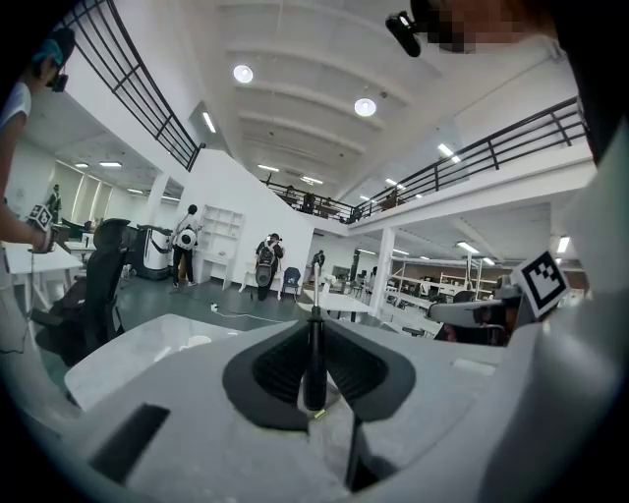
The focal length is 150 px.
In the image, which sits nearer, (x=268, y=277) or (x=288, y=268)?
(x=268, y=277)

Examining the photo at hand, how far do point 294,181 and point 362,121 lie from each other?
17.099ft

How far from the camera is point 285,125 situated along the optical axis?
4849 millimetres

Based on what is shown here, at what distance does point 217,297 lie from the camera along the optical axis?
2585 millimetres

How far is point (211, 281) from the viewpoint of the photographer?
3336 millimetres

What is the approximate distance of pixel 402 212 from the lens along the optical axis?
3.138m

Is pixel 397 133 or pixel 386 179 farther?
pixel 386 179

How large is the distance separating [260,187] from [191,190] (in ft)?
6.445

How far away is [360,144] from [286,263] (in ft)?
19.107

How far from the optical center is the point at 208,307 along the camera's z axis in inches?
82.27

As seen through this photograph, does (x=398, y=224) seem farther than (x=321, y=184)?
No

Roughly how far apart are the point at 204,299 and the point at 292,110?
6480mm

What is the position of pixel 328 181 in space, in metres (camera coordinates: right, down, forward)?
(0.829, -3.984, 8.509)

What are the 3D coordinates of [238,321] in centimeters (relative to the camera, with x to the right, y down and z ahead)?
(-118.9, 116.6, 200.1)

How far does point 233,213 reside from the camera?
347.7cm

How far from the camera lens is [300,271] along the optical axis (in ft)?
13.238

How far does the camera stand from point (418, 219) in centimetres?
269.1
